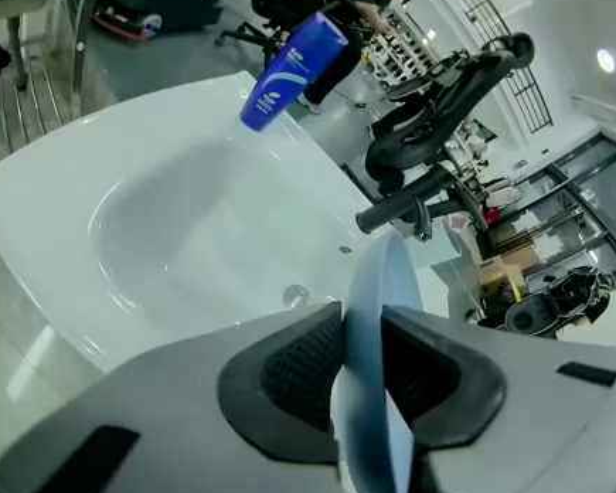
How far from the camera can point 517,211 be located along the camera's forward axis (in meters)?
3.362

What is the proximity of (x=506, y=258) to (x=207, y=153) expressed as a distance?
5062 mm

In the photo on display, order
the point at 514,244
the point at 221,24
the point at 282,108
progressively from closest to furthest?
the point at 282,108
the point at 221,24
the point at 514,244

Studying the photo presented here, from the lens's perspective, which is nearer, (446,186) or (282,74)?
(282,74)

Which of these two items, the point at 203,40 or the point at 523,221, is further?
the point at 523,221

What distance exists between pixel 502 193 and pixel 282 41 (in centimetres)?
515.0

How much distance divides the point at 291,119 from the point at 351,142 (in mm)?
1534

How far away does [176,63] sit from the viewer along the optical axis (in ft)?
2.483

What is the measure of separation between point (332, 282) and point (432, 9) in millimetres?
6174

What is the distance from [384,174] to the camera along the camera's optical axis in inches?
30.52

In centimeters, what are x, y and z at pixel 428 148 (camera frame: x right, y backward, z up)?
(42.1, -62.0, 34.2)

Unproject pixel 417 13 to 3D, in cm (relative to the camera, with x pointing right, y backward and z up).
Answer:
(224.1, -263.3, 525.3)

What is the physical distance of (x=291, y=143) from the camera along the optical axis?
32.8 cm

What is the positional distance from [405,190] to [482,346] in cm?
29.4

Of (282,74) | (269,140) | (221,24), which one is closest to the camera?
(282,74)

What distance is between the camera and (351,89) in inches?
85.15

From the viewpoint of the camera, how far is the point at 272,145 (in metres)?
0.305

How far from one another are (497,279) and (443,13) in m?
5.738

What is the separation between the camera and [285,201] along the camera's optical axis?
323 mm

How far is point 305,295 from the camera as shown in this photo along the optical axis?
1.232 feet

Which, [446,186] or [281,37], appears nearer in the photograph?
[446,186]

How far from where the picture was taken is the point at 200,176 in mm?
246

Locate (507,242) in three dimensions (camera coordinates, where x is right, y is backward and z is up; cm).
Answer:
(411.8, -332.3, -12.3)
